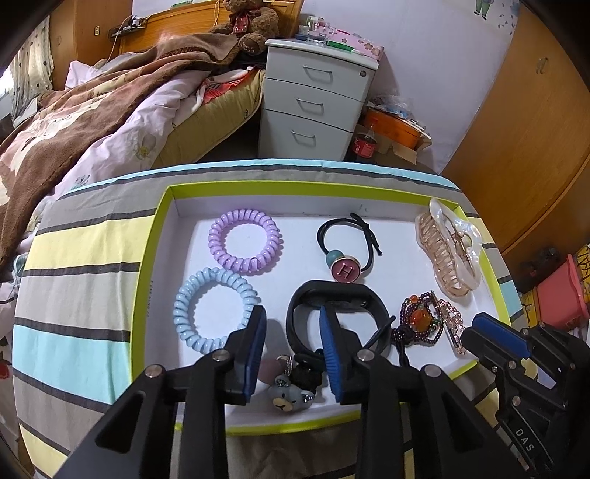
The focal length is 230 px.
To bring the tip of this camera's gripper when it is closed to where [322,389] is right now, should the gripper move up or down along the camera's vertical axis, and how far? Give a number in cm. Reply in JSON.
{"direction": "down", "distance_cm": 4.5}

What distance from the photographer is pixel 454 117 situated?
83.2cm

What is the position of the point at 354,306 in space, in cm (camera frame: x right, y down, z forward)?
(4.0, 3.4, 14.0)

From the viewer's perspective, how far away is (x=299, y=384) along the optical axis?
0.335 feet

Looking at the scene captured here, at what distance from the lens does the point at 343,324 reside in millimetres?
139

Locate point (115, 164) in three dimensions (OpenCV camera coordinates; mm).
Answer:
(-319, -161, 296)

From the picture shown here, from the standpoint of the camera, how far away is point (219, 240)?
0.501 feet

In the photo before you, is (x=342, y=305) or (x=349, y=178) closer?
(x=342, y=305)

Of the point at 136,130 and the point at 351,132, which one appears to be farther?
the point at 351,132

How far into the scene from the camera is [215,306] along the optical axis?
132 mm

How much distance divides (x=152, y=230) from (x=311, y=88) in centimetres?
80.4

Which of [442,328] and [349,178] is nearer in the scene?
[442,328]

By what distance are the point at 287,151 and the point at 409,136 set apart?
0.59 m

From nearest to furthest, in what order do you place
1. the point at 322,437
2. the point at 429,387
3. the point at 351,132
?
1. the point at 429,387
2. the point at 322,437
3. the point at 351,132

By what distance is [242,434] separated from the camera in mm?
74

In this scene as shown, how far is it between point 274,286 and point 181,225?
0.280 ft

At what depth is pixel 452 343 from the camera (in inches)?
5.55

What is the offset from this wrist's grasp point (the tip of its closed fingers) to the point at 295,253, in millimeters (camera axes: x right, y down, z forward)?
(3, -35, 32)

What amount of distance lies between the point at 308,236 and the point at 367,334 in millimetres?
84

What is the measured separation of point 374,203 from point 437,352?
0.14m

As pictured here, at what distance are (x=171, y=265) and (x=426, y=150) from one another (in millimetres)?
1416

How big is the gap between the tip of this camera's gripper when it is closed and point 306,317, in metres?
0.01

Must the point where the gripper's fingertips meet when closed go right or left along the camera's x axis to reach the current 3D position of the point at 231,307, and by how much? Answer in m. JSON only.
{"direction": "left", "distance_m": 0.037}

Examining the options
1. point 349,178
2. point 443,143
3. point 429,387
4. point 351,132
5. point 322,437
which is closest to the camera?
point 429,387

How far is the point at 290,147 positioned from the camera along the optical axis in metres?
0.90

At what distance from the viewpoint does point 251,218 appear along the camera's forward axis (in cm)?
16.6

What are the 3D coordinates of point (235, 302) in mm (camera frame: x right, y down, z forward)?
(-35, 30, 136)
